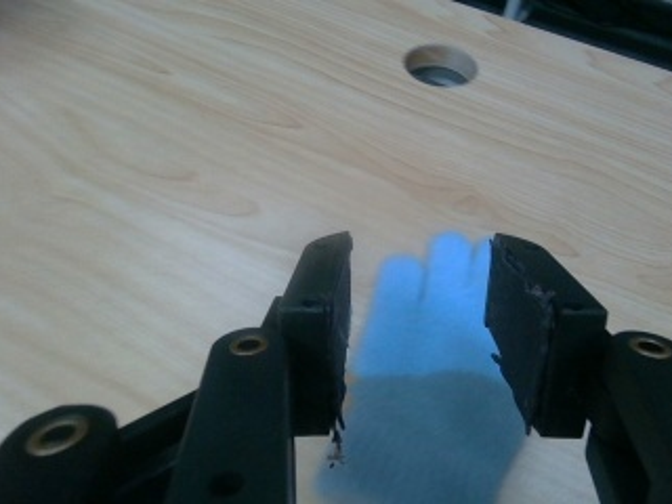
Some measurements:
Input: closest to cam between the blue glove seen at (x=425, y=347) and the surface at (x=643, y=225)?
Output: blue glove seen at (x=425, y=347)
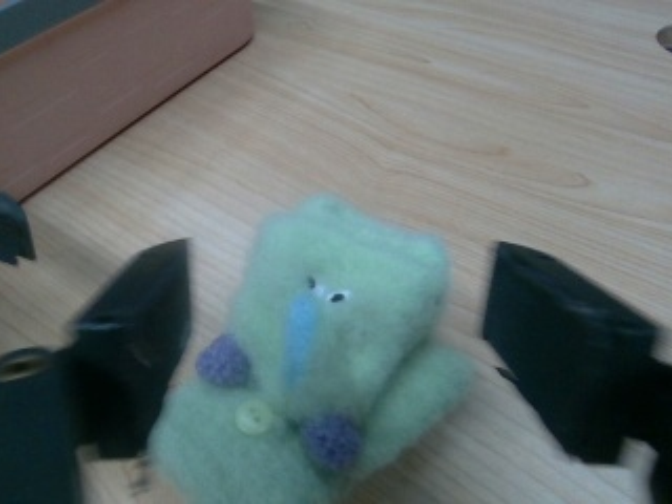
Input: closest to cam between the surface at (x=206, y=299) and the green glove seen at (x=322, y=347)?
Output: green glove seen at (x=322, y=347)
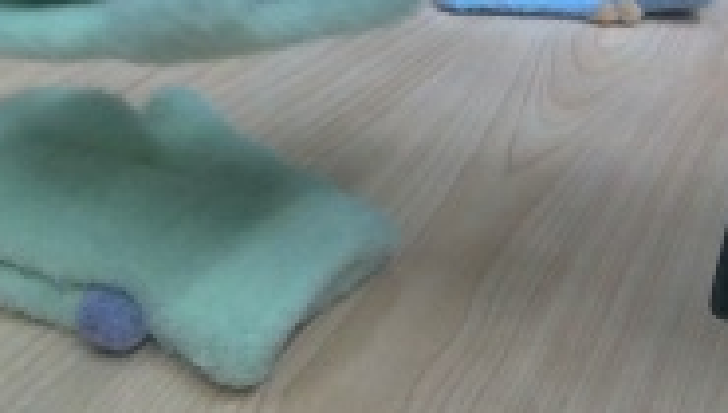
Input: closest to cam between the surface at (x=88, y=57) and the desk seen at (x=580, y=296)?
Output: surface at (x=88, y=57)
